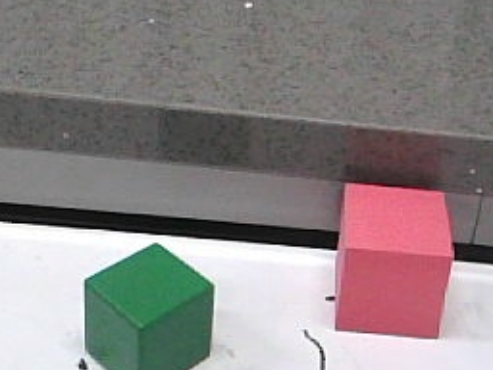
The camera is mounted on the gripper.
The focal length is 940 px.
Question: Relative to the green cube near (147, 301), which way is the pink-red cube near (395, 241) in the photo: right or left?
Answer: Right.

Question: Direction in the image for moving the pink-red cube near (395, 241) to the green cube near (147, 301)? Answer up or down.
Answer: Down.

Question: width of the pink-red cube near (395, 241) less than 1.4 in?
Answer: Nope.

